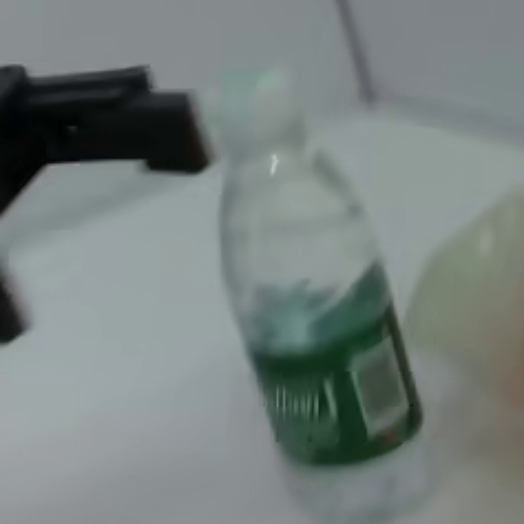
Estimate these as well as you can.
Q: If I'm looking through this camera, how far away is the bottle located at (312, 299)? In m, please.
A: It's about 0.479 metres away.
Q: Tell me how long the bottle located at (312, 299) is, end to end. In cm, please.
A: About 17.6 centimetres, I think.
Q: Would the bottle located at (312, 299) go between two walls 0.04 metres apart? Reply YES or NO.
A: NO.
